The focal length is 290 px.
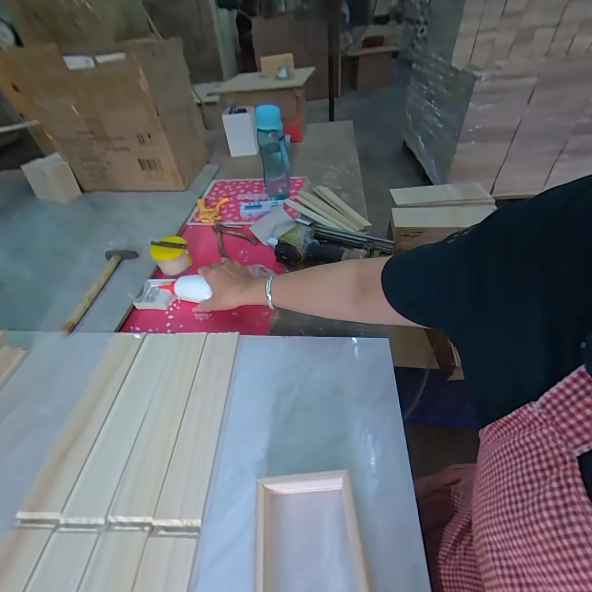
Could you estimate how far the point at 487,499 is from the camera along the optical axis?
0.207 metres

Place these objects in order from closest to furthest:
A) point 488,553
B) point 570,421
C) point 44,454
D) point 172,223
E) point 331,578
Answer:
1. point 570,421
2. point 488,553
3. point 331,578
4. point 44,454
5. point 172,223

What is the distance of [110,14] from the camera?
39.82 inches

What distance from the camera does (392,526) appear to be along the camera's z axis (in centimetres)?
32.7

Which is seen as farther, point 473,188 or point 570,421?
point 473,188

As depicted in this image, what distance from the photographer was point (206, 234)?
31.60 inches

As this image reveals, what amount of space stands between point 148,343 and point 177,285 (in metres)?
0.145

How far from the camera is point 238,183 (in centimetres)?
98.6

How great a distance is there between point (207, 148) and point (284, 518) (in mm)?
1176

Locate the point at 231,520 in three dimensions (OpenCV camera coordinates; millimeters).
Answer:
(-76, 265, 338)

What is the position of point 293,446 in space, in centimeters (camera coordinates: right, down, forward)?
(-0.3, 20.4, 38.7)

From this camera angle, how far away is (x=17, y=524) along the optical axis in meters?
0.341

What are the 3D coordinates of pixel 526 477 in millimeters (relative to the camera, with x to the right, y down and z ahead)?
(144, 114, 180)

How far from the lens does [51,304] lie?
0.613m

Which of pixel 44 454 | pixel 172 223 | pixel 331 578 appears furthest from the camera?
pixel 172 223

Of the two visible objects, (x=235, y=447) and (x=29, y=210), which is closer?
(x=235, y=447)

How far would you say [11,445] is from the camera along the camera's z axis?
0.406 m

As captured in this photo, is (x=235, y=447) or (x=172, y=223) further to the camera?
(x=172, y=223)

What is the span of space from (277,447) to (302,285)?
22.8 centimetres

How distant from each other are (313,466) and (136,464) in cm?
23.3

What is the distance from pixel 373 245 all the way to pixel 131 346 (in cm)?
52.5

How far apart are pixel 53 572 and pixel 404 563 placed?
0.380 metres

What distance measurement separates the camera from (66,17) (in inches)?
33.80
